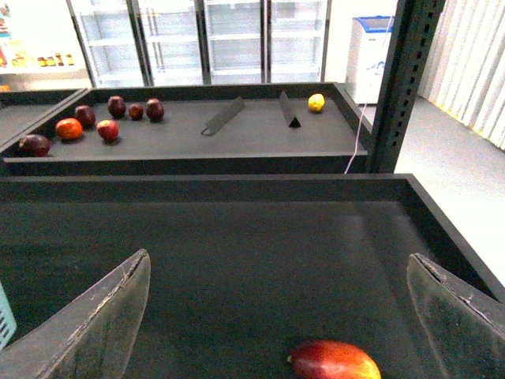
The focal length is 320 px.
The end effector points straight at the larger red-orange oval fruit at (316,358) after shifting 0.08 m to the right and 0.36 m down.
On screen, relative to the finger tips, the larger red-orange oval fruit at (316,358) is lower.
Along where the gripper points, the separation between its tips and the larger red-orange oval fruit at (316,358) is 0.19 m.
